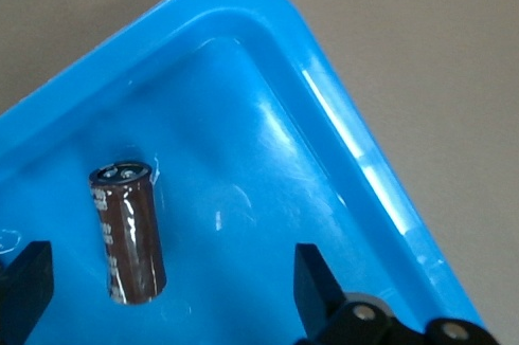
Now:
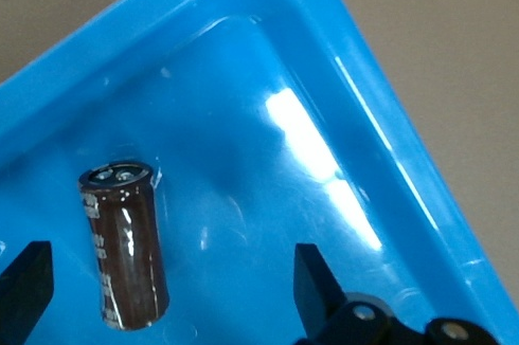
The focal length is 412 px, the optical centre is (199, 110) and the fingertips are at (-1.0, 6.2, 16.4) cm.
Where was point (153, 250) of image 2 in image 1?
[153, 236]
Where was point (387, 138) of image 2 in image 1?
[350, 145]
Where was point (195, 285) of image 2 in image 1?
[189, 266]
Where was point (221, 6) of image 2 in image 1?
[209, 30]
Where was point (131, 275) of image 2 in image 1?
[134, 258]
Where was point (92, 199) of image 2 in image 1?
[101, 193]
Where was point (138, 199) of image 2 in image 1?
[139, 194]
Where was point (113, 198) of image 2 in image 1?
[119, 193]
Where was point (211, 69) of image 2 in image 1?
[202, 82]
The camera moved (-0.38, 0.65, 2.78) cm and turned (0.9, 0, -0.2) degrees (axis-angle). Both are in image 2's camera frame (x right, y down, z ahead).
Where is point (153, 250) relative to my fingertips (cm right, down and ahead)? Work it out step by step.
Same point in image 1: (153, 236)
Lens distortion: small
With the camera's turn undone = (153, 236) rotated by (-0.9, 0, 0.2) degrees = (152, 243)
Shift in y = 243 - 250 = -7 px, too small to triangulate
Depth ~ 16.1 cm
Right of the camera = (x - centre x) * depth / focal length = (153 - 199) * 16.1 / 412 = -1.8 cm
Down from the camera = (y - centre y) * depth / focal length = (250 - 110) * 16.1 / 412 = 5.5 cm
From the fingertips = (right, down, depth) - fingertips = (-1.8, 5.5, 16.1) - (-1.0, 6.2, 16.4) = (-0.8, -0.7, -0.3) cm
Between the fingers? yes
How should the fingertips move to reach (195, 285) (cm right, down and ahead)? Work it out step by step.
Same point in image 1: (189, 266)
Lens distortion: small, but the parallax is too slight for a reliable depth
Depth ~ 19.0 cm
Right of the camera = (x - centre x) * depth / focal length = (195 - 199) * 19.0 / 412 = -0.2 cm
Down from the camera = (y - centre y) * depth / focal length = (285 - 110) * 19.0 / 412 = 8.1 cm
From the fingertips = (right, down, depth) - fingertips = (-0.2, 8.1, 19.0) - (-1.0, 6.2, 16.4) = (0.8, 1.9, 2.6) cm
Between the fingers? no
